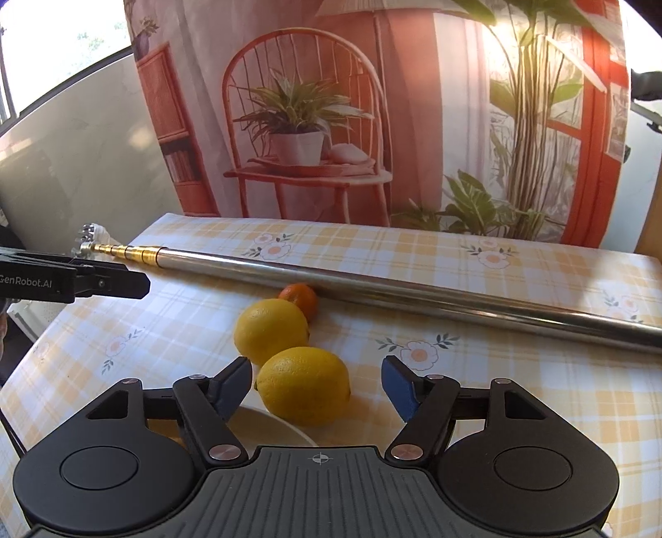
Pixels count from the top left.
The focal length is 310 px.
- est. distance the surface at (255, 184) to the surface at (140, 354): 24.5 inches
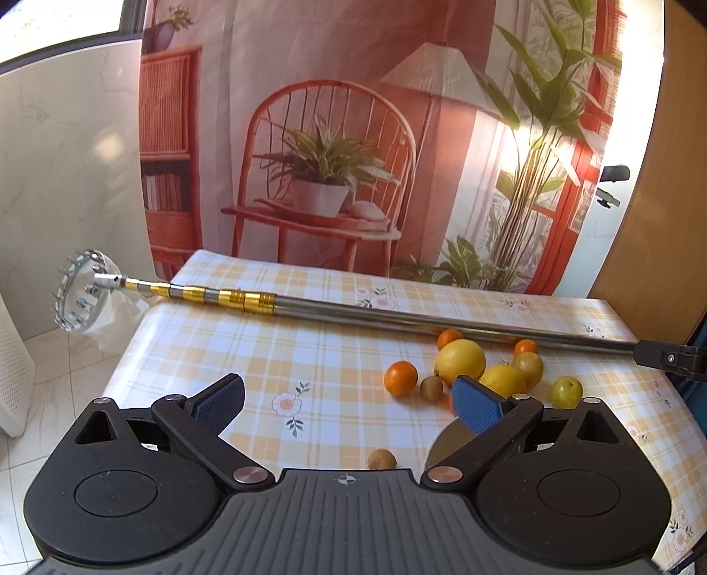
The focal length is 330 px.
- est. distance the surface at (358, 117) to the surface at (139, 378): 25.7 inches
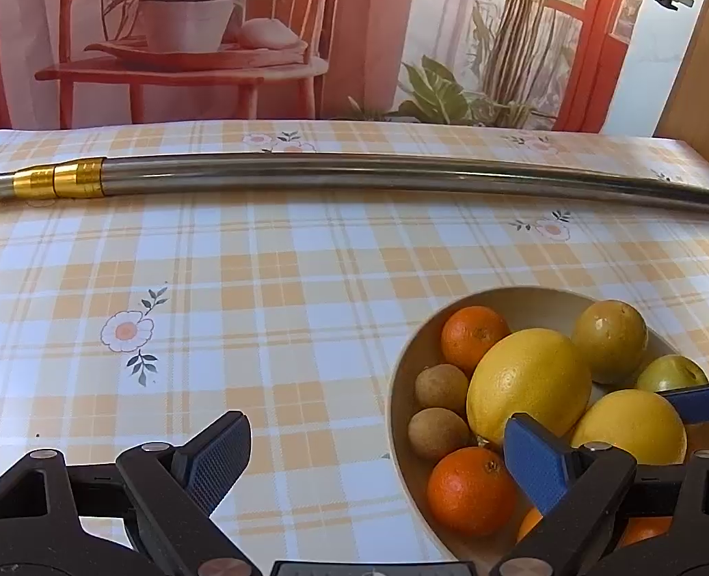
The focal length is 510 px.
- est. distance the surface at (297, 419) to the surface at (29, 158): 14.3 inches
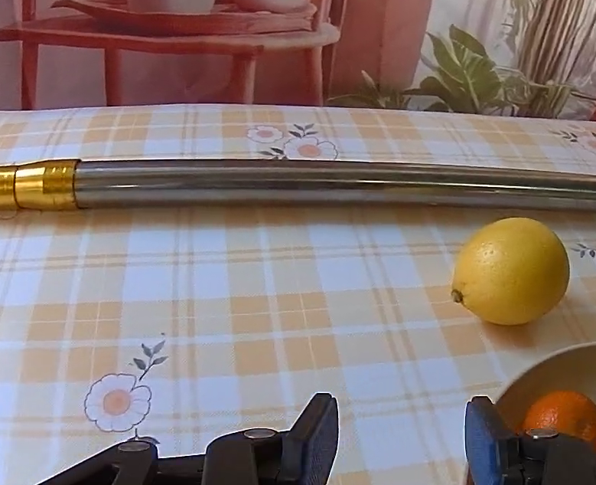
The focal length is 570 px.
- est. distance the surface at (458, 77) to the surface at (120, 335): 24.9 inches
